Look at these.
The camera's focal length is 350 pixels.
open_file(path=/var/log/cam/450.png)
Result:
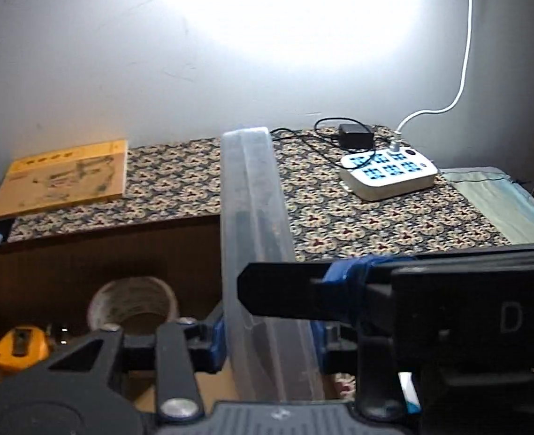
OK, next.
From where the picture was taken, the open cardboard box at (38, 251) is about 272 mm away.
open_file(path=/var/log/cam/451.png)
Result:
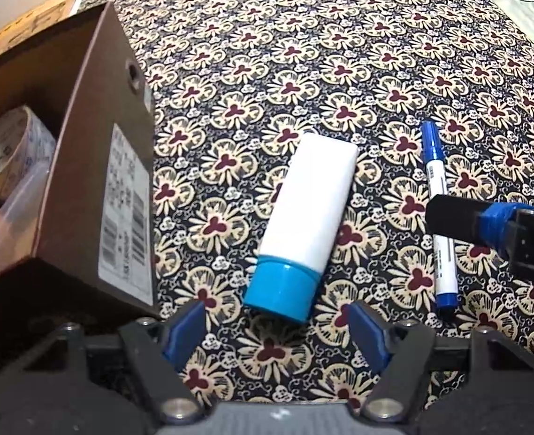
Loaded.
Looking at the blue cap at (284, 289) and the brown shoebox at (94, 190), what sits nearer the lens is the brown shoebox.
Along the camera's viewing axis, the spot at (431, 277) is 196 mm out.
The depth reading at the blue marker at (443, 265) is 185 mm.
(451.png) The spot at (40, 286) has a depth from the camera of 124 mm.
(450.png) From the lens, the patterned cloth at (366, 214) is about 505 mm away.
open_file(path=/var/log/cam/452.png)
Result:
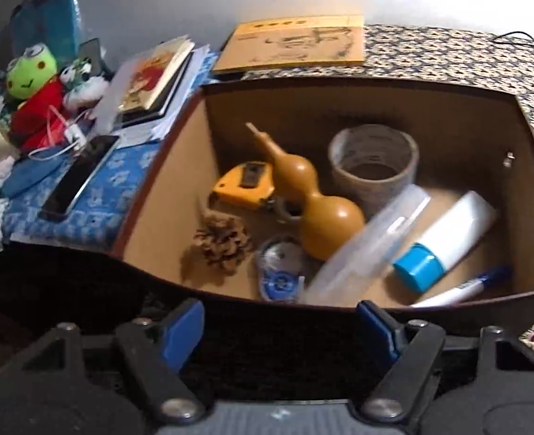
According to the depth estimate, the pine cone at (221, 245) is 309 mm from the camera.
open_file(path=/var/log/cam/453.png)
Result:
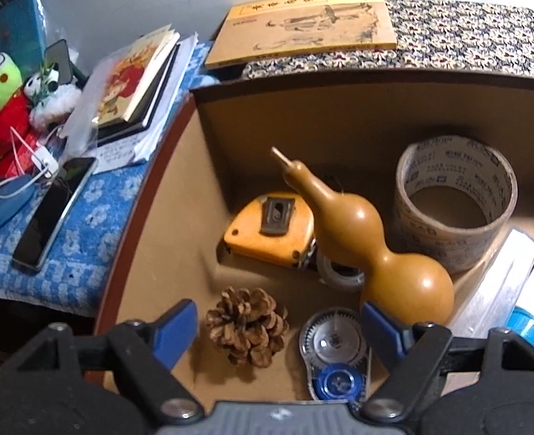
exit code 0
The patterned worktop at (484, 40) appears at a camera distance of 352 mm.
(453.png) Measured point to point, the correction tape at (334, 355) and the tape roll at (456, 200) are 151 mm apart.
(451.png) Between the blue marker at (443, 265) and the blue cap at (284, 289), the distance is 95 mm.
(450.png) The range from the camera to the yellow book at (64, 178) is 516 mm.
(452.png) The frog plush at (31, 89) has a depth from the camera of 589 mm.
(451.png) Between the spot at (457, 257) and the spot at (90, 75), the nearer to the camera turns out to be the spot at (90, 75).
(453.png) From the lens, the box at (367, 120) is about 219 mm away.
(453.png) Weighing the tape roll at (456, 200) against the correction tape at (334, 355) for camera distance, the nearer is the correction tape.
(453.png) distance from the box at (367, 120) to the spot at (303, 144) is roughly 49 mm
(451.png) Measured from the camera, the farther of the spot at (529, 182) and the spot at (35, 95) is the spot at (35, 95).
